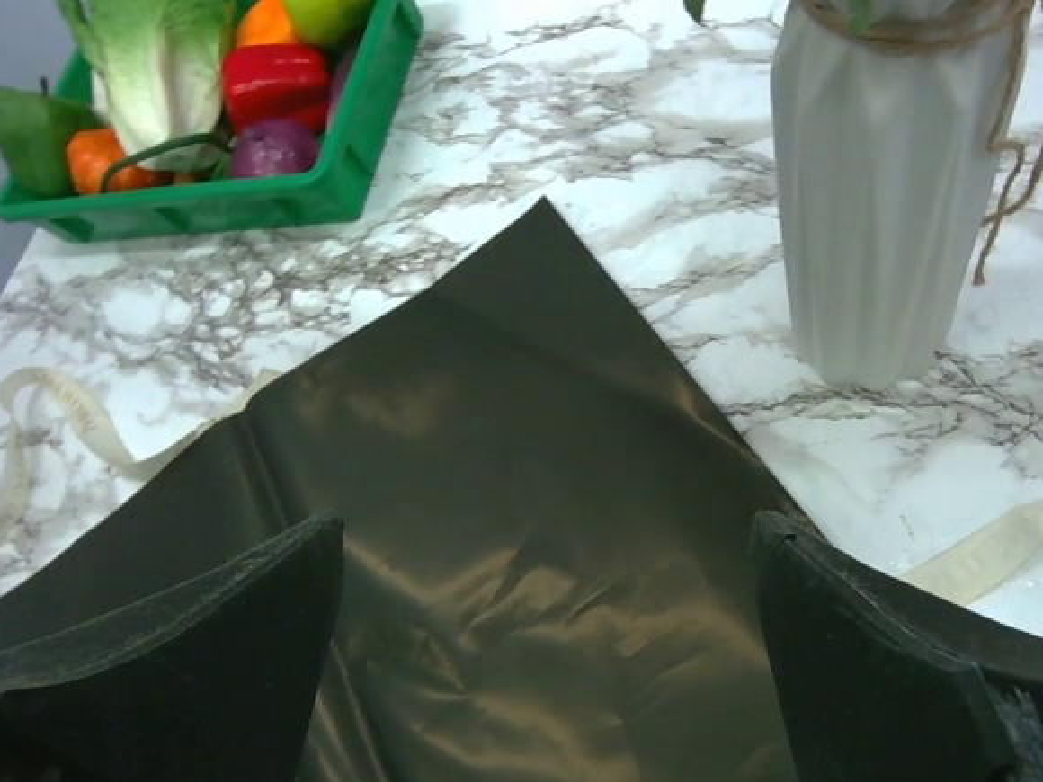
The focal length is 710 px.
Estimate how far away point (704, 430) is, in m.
0.40
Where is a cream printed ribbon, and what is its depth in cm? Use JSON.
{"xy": [989, 558], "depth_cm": 33.1}
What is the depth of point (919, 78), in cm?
20.1
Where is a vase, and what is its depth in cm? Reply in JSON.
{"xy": [885, 160], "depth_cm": 22.6}
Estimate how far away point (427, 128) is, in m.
0.57
